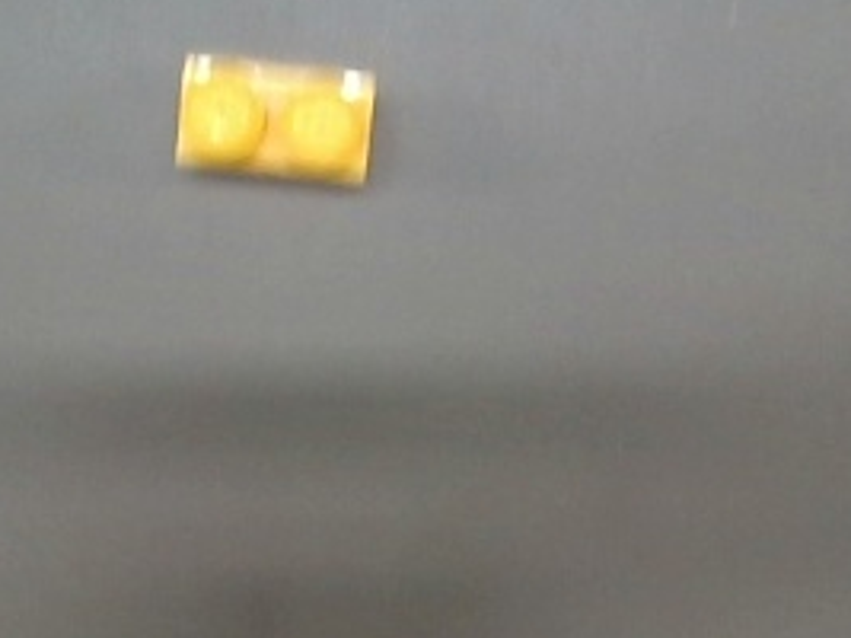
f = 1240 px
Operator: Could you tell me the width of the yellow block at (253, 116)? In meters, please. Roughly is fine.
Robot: 0.03 meters wide.
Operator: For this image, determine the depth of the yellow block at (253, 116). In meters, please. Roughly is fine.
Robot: Looks like 0.39 meters.
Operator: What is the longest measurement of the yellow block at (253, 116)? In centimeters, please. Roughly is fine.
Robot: About 6 centimeters.
